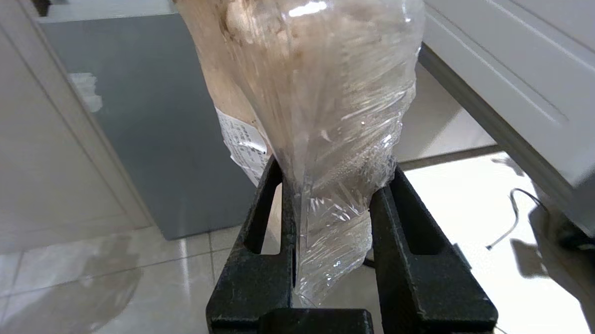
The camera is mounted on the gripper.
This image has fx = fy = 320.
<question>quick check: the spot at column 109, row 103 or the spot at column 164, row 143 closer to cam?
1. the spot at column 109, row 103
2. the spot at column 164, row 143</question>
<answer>1.</answer>
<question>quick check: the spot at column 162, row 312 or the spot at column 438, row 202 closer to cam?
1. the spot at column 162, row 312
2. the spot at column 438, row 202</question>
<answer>1.</answer>
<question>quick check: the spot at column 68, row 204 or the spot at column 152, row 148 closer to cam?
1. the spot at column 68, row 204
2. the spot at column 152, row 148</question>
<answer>2.</answer>
